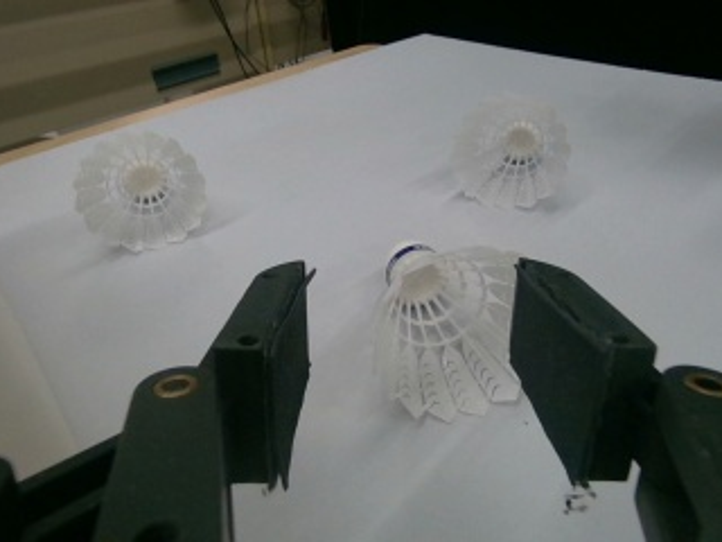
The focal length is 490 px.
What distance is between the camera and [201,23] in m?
1.433

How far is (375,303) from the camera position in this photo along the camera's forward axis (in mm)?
221

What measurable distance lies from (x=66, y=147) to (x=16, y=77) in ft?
3.450

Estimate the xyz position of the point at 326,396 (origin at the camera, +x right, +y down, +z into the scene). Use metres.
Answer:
(-0.013, 0.046, 0.182)

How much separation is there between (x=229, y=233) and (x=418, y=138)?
0.164 m

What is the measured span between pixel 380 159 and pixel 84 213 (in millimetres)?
185

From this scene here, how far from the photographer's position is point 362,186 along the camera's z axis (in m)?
0.311

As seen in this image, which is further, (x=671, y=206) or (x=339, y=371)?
(x=671, y=206)

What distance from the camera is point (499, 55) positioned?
0.523 m

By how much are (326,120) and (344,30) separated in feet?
3.998

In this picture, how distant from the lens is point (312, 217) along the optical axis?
283 mm

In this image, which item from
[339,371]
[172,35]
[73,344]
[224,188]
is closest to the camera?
[339,371]

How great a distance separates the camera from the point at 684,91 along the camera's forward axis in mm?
398

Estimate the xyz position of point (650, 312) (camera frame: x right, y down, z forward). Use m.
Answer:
(0.122, 0.018, 0.204)

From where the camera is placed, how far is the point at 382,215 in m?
0.281

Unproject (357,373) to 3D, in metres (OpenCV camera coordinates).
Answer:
(-0.001, 0.040, 0.190)

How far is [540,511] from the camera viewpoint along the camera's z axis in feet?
0.469

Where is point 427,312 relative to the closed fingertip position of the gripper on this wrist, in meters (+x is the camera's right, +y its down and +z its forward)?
(0.019, 0.011, 0.099)

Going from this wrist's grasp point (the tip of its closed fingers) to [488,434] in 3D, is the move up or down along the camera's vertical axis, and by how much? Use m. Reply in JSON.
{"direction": "down", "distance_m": 0.048}

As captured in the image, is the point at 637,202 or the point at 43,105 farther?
the point at 43,105

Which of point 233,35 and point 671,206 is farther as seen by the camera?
point 233,35

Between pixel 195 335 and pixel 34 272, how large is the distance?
0.115 meters

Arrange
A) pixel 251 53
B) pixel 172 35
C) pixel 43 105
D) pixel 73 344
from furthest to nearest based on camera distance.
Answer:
1. pixel 251 53
2. pixel 172 35
3. pixel 43 105
4. pixel 73 344

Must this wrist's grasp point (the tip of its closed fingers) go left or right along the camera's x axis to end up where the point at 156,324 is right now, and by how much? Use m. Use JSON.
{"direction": "left", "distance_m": 0.101}

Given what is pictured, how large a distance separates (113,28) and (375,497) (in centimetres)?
148.7

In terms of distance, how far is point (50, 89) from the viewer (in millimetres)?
1240

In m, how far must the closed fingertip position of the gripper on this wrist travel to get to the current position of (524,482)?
0.080
